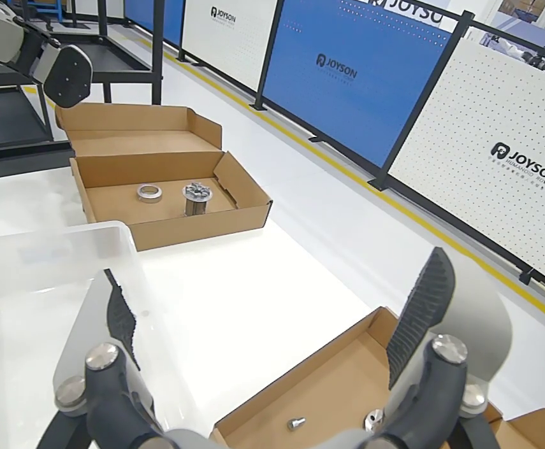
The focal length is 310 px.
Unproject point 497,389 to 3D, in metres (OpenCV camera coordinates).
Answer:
(0.789, 0.583, 1.000)

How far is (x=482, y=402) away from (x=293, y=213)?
150.6cm

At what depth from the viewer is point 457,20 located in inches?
57.89

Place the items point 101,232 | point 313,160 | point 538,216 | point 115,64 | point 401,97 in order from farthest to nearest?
1. point 313,160
2. point 401,97
3. point 538,216
4. point 115,64
5. point 101,232

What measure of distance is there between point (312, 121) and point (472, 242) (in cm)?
130.9

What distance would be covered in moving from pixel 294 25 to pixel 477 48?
1.18 m

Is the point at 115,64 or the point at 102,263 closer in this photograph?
the point at 102,263

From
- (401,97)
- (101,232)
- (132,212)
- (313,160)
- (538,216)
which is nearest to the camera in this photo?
(101,232)

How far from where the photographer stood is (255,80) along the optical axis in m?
2.43

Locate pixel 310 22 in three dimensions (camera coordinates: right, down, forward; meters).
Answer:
(0.249, -1.321, 2.010)

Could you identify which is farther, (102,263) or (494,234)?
(494,234)

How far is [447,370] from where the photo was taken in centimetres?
7.0

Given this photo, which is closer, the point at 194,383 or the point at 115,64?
the point at 194,383

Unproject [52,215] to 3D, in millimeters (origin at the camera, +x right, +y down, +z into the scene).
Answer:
(-364, -13, 516)

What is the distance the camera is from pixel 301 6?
2019 mm

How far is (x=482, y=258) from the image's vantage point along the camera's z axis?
1577 millimetres

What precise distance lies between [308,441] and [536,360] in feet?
4.31

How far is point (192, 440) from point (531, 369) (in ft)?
5.01

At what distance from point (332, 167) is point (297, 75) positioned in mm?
736

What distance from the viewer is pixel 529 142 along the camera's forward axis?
1.37 meters

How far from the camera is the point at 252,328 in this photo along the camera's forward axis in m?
0.44

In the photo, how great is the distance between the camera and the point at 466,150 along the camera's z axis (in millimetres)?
1580

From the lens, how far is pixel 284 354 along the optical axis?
0.42 m
